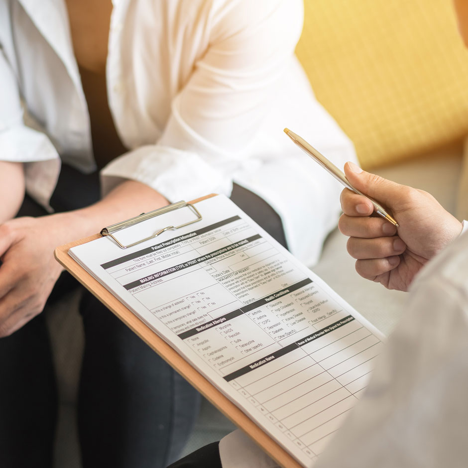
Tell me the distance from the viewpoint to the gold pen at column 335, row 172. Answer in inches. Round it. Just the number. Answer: 29
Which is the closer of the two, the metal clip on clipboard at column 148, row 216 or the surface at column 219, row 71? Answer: metal clip on clipboard at column 148, row 216
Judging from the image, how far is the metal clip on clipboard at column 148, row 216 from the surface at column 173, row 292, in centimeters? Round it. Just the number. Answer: 10
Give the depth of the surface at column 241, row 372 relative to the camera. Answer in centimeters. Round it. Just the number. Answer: 66
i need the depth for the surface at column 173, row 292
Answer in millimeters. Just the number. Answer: 700
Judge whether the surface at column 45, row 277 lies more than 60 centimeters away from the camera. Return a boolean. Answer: True
